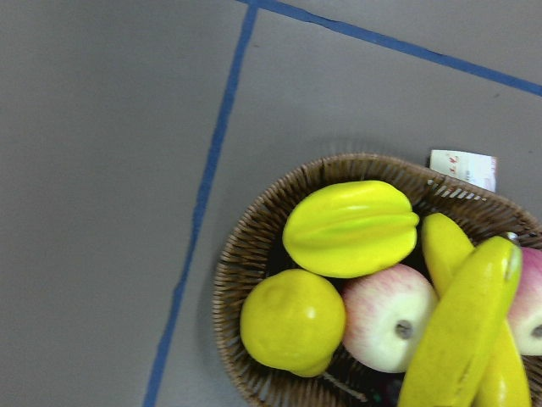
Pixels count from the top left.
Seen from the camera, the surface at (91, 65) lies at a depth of 31.8 centimetres.
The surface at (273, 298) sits 27.6 centimetres from the camera.
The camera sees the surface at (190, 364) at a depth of 33.3 centimetres.
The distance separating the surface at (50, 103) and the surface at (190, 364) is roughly 24.3 centimetres.
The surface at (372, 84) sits 35.2 centimetres from the camera.
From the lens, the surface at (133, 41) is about 32.2 centimetres away.
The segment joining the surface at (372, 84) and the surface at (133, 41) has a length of 20.8 centimetres.
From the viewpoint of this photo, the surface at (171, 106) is 32.8 centimetres away.
